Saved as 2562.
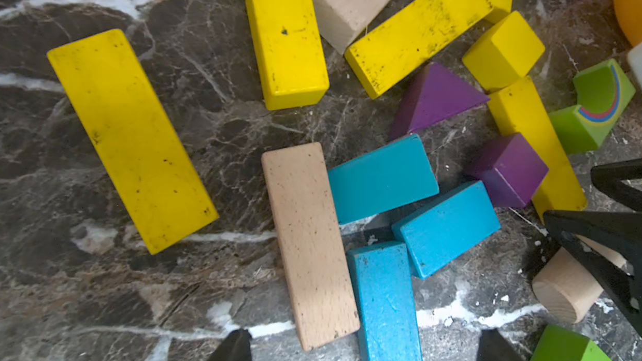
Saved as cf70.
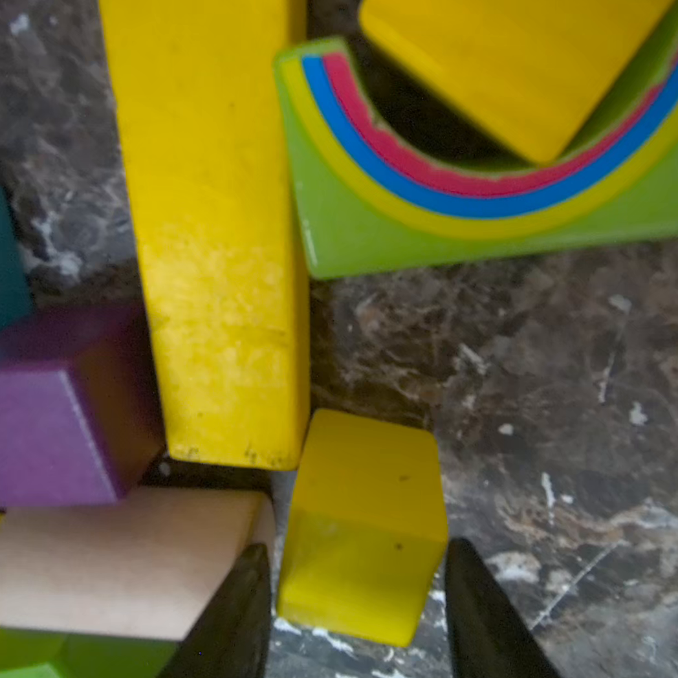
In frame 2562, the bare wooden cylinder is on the right.
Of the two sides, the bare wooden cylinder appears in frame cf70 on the left.
